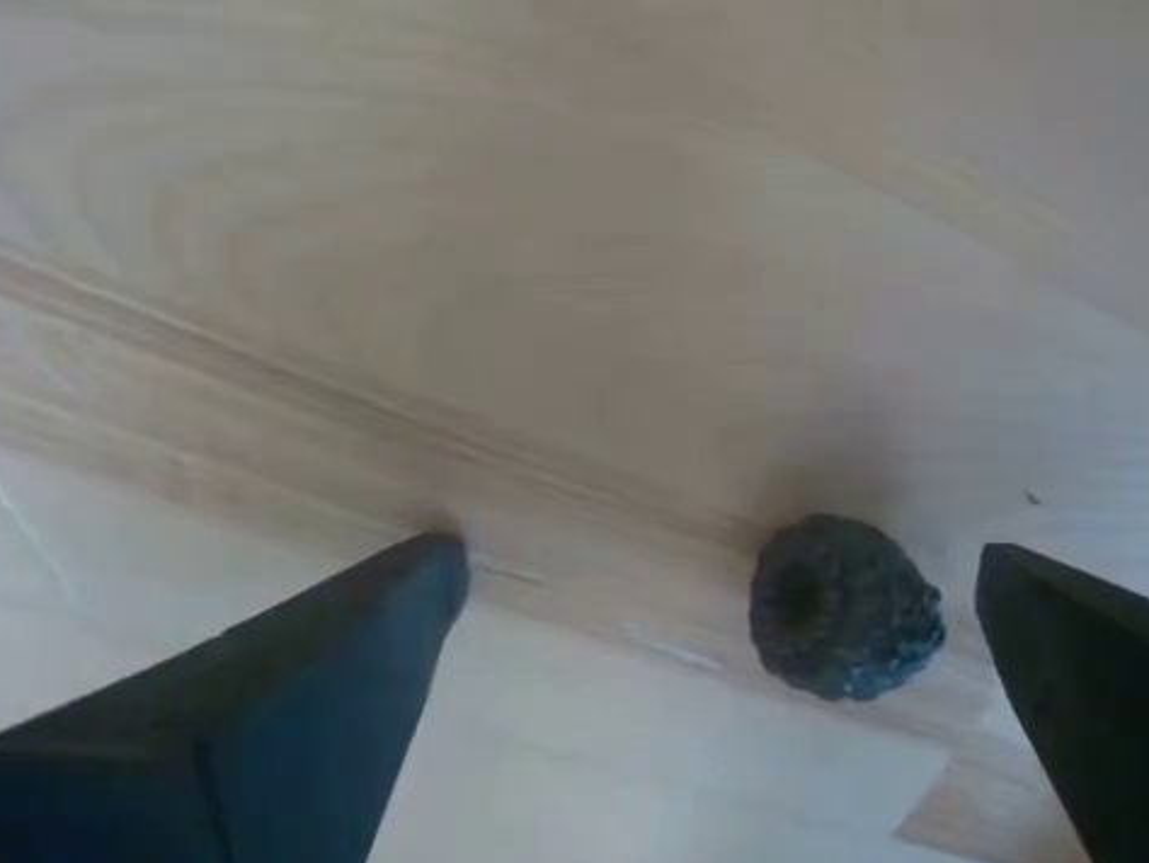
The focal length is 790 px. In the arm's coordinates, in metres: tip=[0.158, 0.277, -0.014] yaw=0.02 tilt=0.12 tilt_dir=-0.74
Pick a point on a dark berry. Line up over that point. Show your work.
Dark berry: pixel (847, 604)
Where the gripper would land: (718, 557)
Offset right in the picture: about 0.015 m
Offset up in the picture: about 0.001 m
Picture right, in the arm's axes = (cos(yaw), sin(yaw)) = (cos(0.02), sin(0.02)) = (1.000, 0.020)
Picture up, in the arm's axes = (-sin(yaw), cos(yaw)) = (-0.020, 1.000)
Move = offset right * picture right + offset up * picture up = 0.015 * (1.000, 0.020) + 0.001 * (-0.020, 1.000) = (0.015, 0.001) m
Target = tip + move = (0.158, 0.277) + (0.015, 0.001) = (0.173, 0.278) m
Distance to move = sqrt(0.015^2 + 0.001^2) = 0.015 m
Already lined up (within 0.02 m)? 0.015 < 0.02, so yes
